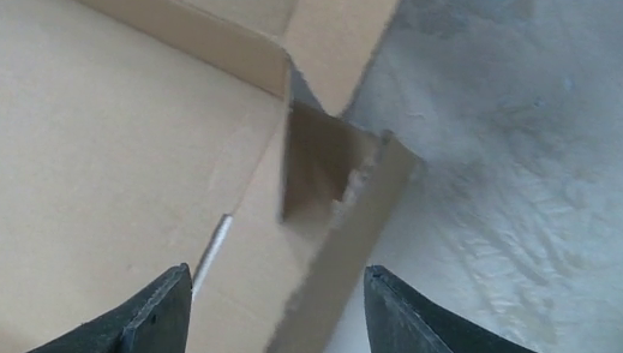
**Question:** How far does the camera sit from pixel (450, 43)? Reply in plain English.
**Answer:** Depth: 224 mm.

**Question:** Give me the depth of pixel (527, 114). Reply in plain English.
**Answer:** It's 214 mm away.

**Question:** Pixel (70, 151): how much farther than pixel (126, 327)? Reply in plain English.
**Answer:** About 148 mm.

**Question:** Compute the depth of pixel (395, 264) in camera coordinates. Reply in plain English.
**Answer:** 221 mm.

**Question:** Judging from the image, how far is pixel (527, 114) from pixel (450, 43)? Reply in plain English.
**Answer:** Looks like 43 mm.

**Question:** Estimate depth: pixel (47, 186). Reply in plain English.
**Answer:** Maybe 239 mm.

